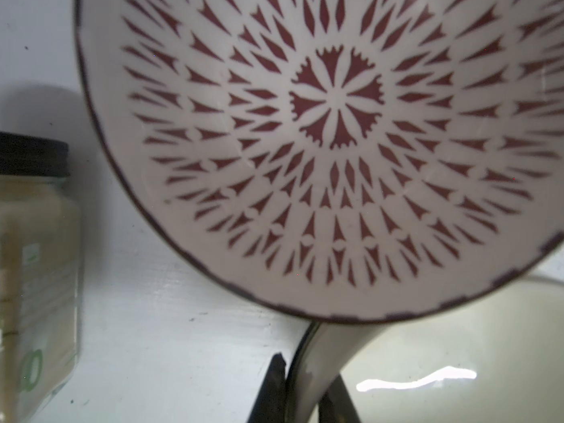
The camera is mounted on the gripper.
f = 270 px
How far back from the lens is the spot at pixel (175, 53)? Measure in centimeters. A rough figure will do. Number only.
8
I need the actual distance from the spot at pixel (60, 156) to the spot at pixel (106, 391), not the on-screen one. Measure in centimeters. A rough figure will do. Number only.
11
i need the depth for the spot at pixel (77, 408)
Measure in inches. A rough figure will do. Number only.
6
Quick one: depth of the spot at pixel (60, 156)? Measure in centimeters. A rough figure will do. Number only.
12
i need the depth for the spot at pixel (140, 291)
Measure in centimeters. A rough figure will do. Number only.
14
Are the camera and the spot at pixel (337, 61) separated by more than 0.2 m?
no
